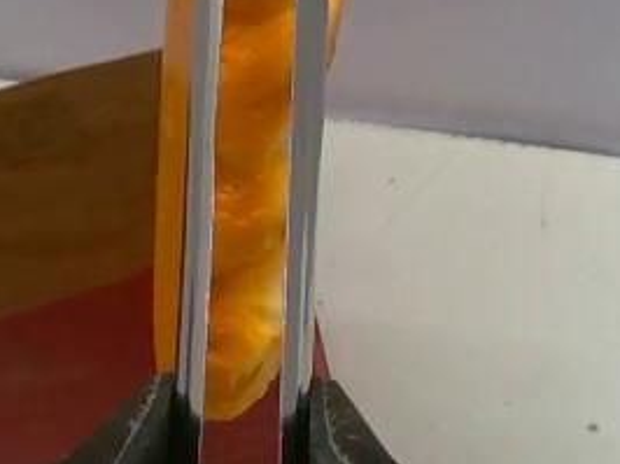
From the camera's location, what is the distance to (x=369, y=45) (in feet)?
2.29

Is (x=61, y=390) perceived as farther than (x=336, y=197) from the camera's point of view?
No

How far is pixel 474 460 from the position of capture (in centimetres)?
58.5

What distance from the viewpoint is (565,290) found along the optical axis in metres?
0.65

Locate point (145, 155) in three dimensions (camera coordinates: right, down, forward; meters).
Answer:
(-0.093, -0.043, 0.516)

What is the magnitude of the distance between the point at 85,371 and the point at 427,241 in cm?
32.1

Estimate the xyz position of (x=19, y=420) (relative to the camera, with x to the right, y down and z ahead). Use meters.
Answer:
(-0.153, 0.099, 0.469)

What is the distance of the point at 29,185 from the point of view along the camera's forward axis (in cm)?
51.8

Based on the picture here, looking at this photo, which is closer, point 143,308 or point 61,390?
point 143,308

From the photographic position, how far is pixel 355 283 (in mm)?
677

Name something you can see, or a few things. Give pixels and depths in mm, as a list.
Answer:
- loaf (257, 78): 181 mm
- blades (194, 148): 157 mm

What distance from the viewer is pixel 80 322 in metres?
0.41

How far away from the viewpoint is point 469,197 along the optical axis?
70.4 cm

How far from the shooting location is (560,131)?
0.71 meters

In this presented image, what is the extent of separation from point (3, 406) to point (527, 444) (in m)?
0.33

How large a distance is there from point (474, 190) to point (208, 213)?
57.3 cm

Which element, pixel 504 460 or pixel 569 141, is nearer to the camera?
pixel 504 460

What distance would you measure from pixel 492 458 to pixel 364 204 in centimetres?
22.6
